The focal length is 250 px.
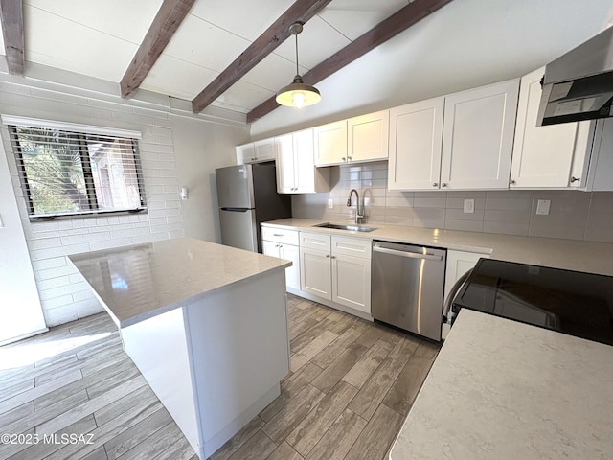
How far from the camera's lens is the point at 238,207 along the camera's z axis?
334 cm

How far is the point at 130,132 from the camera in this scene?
287cm

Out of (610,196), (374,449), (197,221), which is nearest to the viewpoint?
(374,449)

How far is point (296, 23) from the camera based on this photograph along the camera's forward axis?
2039mm

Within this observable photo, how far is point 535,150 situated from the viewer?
1.65 m

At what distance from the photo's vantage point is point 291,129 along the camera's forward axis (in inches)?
138

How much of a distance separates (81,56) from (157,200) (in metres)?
1.53

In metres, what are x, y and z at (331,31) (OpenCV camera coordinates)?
(0.25, -1.96, 2.44)

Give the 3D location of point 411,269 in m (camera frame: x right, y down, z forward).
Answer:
(0.88, 0.33, 2.07)

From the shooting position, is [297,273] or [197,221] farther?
[197,221]

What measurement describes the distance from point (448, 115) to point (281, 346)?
7.06 feet

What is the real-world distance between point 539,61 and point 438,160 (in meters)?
0.97

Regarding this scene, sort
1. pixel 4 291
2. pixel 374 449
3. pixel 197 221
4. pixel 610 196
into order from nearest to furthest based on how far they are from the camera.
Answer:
pixel 374 449, pixel 610 196, pixel 4 291, pixel 197 221

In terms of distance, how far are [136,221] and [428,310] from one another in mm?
3323

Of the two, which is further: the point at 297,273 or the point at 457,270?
the point at 297,273

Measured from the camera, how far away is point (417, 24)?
2338 mm

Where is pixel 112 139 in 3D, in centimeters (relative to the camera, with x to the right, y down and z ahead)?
(-221, -103, 281)

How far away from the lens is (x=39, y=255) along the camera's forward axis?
8.11ft

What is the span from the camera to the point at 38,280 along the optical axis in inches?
97.8

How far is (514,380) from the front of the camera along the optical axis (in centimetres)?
58

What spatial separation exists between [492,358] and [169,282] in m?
1.34

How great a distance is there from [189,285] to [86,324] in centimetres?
242

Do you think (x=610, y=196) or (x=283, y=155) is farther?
(x=283, y=155)
